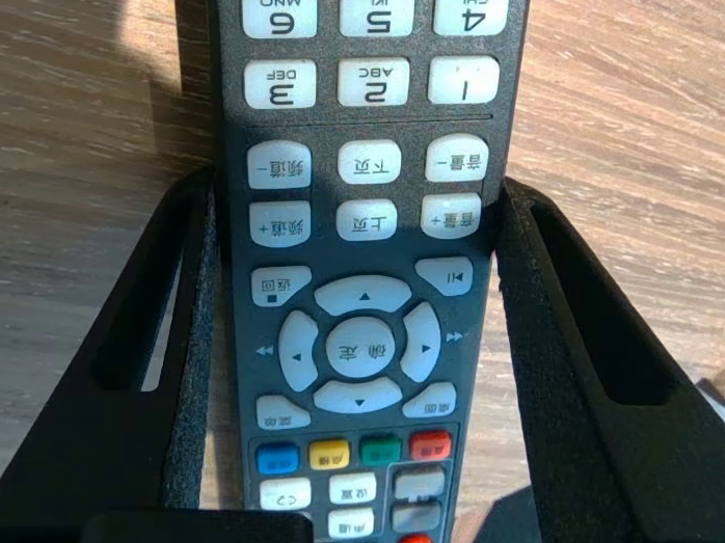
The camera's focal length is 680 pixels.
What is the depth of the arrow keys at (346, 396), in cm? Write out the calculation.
True size: about 1.8 cm
Edge pixels: (313, 399), (401, 393)
Apparent size = sqrt((401 - 313)^2 + (399 - 393)^2) = 88 px
Depth = focal length * true size / apparent size = 680 * 1.8 / 88 = 13.9 cm
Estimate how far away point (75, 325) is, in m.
0.136
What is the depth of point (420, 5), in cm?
11.1
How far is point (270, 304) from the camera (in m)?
0.129
